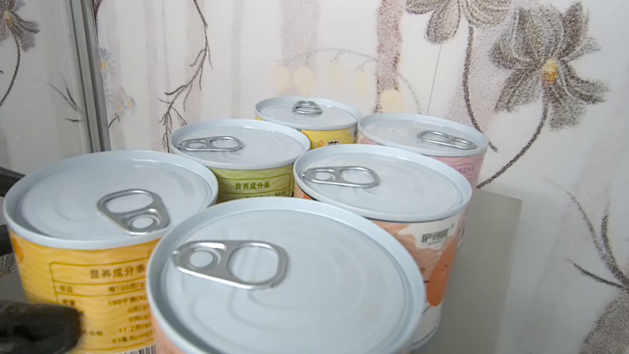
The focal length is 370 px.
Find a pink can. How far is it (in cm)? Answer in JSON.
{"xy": [443, 139], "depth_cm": 22.1}
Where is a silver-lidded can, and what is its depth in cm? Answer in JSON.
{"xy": [89, 213], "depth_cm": 13.0}
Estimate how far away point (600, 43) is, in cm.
31.6
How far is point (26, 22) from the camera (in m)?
0.619
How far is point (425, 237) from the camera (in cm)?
13.8
